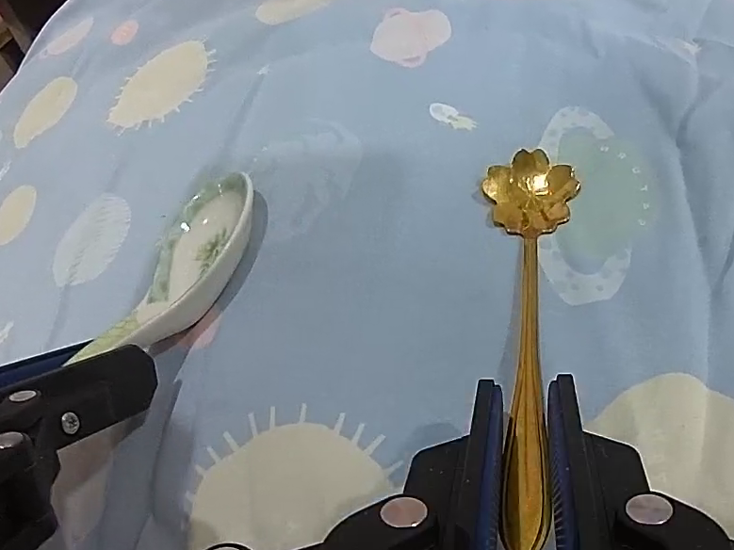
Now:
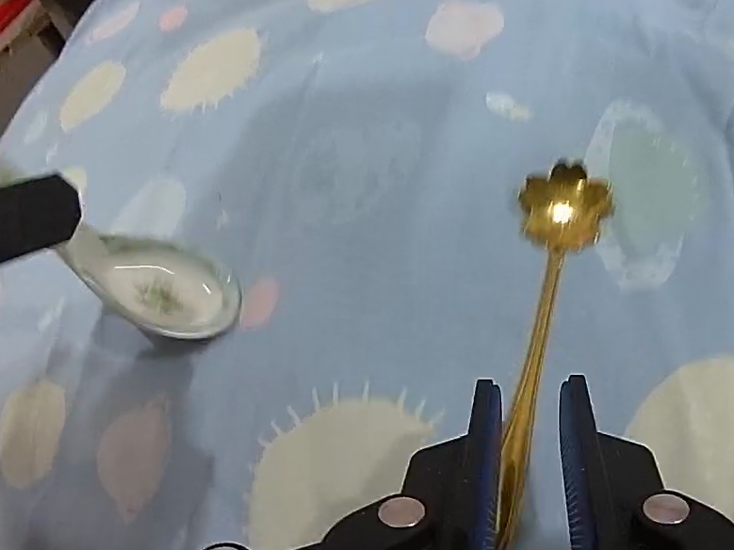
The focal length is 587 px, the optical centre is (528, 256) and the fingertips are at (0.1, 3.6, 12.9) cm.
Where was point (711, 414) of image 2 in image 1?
[666, 434]
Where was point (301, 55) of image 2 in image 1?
[247, 67]
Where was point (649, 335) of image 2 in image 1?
[598, 351]
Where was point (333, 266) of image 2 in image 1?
[272, 283]
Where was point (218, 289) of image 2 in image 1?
[158, 309]
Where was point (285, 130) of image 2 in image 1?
[228, 144]
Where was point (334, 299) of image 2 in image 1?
[273, 319]
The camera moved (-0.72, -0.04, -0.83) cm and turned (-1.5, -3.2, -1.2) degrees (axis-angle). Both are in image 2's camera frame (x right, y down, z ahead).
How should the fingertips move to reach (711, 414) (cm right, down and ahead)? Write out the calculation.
Same point in image 1: (666, 434)
Lens distortion: too large to triangulate
Depth by eye: about 13.8 cm
Right of the camera: about 4.6 cm
Down from the camera: about 4.0 cm
From the fingertips = (right, down, depth) - fingertips = (4.6, 4.0, 13.8) - (0.1, 3.6, 12.9) = (4.5, 0.4, 0.9) cm
If I closed now, would that point be between the fingertips? maybe
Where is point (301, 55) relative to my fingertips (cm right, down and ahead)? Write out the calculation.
Same point in image 1: (247, 67)
Lens distortion: too large to triangulate
Depth by eye: about 25.2 cm
Right of the camera: about -10.8 cm
Down from the camera: about -9.6 cm
From the fingertips = (right, down, depth) - fingertips = (-10.8, -9.6, 25.2) - (0.1, 3.6, 12.9) = (-10.9, -13.2, 12.3) cm
If I closed now, would that point be between the fingertips? no
